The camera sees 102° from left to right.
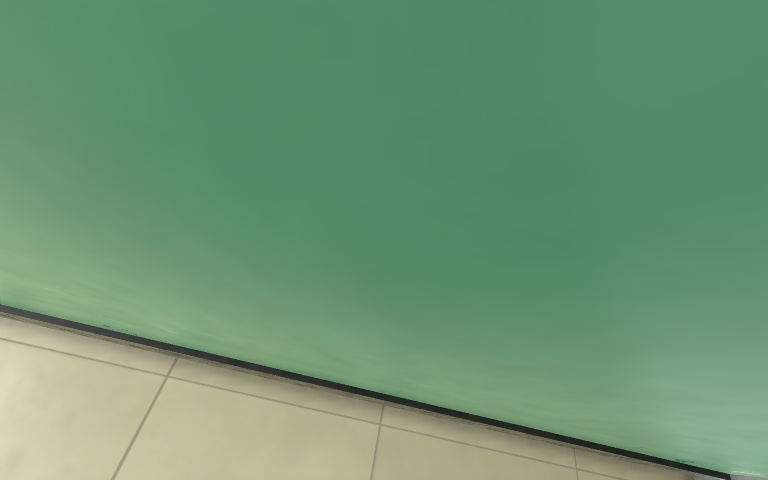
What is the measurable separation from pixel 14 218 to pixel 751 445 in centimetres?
81.7

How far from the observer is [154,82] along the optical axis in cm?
10.8

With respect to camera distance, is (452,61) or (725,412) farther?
(725,412)

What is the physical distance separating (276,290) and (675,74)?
0.826 feet

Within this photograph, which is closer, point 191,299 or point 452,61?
point 452,61

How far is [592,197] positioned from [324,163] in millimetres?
102

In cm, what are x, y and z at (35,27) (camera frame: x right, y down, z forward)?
(-11.0, -6.7, 9.9)

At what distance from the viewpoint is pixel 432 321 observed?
0.810ft

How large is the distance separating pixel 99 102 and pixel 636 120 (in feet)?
0.607

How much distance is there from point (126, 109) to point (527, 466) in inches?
34.49

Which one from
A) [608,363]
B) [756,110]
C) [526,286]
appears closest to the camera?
[756,110]

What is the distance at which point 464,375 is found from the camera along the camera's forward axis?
1.230 feet

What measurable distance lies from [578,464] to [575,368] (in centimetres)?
62.7

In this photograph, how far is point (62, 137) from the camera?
14.2 centimetres

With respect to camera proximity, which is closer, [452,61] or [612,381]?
[452,61]

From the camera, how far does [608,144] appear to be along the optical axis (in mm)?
96

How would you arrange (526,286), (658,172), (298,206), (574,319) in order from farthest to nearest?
(574,319)
(526,286)
(298,206)
(658,172)

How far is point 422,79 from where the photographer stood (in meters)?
0.090

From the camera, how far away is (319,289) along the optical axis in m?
0.235

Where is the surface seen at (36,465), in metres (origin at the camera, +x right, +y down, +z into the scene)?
(-0.596, 0.386, 0.535)

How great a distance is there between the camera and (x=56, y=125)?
0.136 meters

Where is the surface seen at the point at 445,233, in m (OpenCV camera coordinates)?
(0.029, -0.003, 0.149)

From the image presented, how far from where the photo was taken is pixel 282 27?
0.280 ft
